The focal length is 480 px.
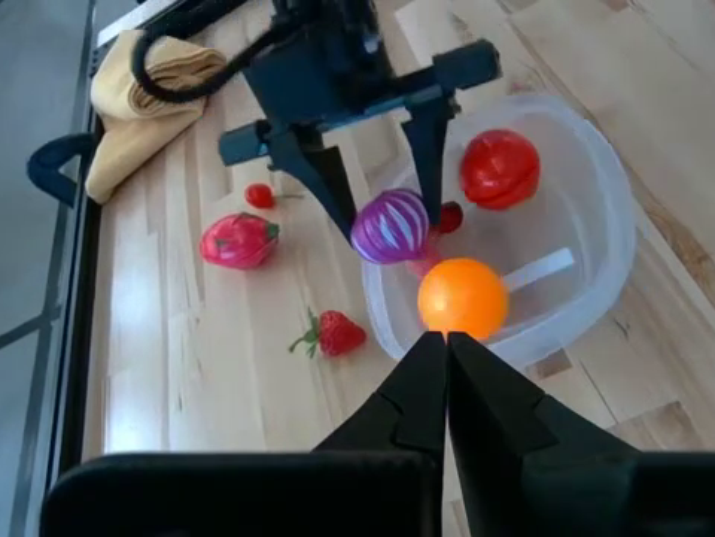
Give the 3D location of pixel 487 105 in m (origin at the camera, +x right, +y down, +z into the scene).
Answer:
(0.109, -0.136, 0.393)

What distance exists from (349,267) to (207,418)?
0.160m

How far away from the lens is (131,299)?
19.51 inches

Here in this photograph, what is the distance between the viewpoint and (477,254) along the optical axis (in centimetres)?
33.8

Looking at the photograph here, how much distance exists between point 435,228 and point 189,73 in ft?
1.374

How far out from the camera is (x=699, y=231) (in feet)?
0.894

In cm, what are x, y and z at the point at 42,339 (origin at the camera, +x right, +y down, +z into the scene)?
(-127.9, 29.0, 210.3)

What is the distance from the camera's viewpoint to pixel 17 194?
2783mm

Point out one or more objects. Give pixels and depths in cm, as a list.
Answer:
- orange ball (461, 296): 27.1 cm
- strawberry (331, 334): 34.6 cm
- purple striped toy onion (392, 225): 27.8 cm
- red tomato (502, 169): 29.4 cm
- pink fruit (234, 237): 40.8 cm
- tupperware (593, 188): 31.7 cm

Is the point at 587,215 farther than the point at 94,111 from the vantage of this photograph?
No

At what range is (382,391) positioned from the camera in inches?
2.97

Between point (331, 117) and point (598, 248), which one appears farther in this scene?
point (598, 248)

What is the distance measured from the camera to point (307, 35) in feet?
0.769

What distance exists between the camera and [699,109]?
305mm

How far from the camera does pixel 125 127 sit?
599 millimetres

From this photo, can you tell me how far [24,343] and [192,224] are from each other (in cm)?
207.6

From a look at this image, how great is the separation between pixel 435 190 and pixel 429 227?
0.90 inches

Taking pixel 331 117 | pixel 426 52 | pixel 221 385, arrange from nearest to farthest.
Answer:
pixel 331 117, pixel 221 385, pixel 426 52
